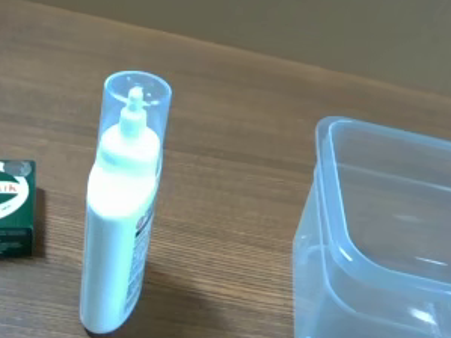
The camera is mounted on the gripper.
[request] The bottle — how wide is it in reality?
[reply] 29 mm
